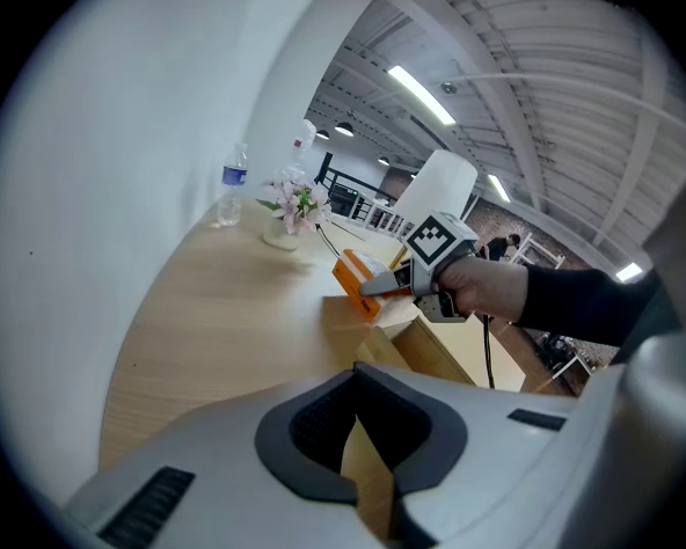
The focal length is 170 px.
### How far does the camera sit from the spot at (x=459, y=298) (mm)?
Around 207 millimetres

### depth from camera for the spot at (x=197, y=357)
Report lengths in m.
Around 0.175 metres

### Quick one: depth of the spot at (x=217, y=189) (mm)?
Around 505 millimetres

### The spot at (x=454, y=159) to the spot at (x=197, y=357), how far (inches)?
Around 21.1 inches

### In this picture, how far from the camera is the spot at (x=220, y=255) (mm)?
Around 344 millimetres

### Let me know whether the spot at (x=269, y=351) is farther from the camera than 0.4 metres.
No

